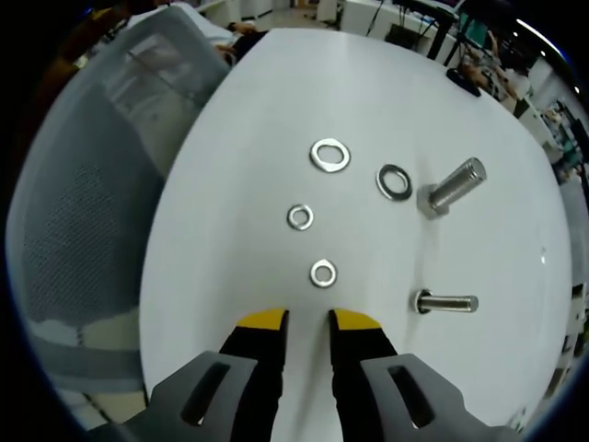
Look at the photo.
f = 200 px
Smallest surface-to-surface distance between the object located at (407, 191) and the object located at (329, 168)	0.025 m
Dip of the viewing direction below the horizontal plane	72°
